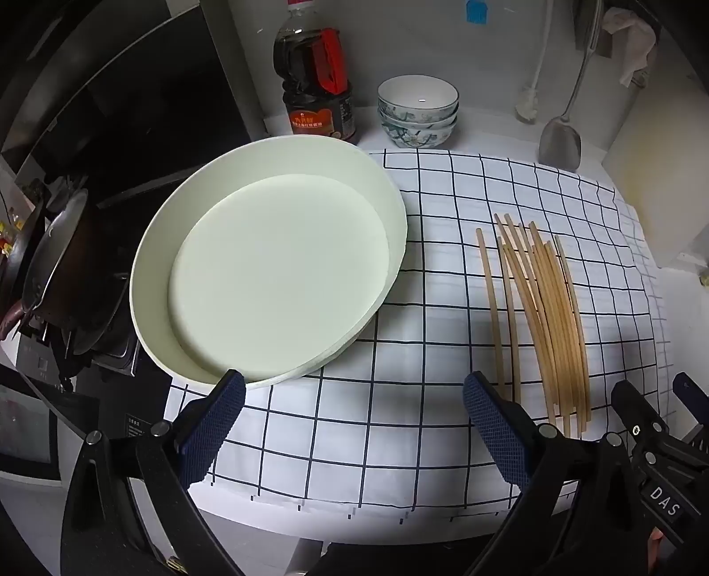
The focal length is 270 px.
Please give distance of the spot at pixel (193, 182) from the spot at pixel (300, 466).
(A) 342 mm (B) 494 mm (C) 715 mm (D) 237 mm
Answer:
(A)
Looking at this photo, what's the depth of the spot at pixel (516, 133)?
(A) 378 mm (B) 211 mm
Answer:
(A)
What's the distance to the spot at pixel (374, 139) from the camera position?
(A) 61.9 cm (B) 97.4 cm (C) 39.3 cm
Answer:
(C)
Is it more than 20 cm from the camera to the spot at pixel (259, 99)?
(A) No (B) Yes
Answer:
(B)
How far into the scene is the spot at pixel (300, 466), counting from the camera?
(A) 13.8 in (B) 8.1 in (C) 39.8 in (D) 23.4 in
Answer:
(B)
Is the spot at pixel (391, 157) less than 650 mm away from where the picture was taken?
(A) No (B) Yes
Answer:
(B)
